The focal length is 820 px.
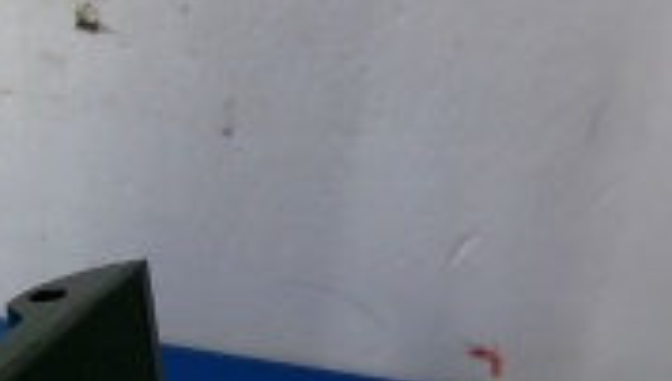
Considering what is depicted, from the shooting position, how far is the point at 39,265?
0.24 m

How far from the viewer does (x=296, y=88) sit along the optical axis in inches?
8.59

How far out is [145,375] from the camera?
0.326 ft

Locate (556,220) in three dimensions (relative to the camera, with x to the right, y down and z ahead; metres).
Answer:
(0.059, 0.008, 0.212)

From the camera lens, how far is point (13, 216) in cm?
24.3

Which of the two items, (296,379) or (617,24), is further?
(296,379)

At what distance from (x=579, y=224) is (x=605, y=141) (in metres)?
0.02

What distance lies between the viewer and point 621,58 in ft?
0.65

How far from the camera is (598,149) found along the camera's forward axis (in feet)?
0.68

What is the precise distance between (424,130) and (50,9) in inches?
3.87

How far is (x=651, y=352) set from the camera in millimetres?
215

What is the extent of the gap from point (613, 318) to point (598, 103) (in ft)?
0.20

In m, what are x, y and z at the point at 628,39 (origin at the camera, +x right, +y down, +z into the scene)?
(0.072, -0.038, 0.198)

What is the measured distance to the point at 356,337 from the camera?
23.1cm

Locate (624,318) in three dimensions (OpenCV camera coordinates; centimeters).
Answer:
(7.9, 3.5, 21.5)

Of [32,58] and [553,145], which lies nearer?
[553,145]

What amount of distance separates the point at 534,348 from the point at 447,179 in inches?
2.13

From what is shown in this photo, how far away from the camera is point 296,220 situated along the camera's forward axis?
227 mm

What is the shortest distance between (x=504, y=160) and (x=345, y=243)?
0.05m

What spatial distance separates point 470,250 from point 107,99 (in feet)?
0.34

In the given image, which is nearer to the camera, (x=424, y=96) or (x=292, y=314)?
(x=424, y=96)
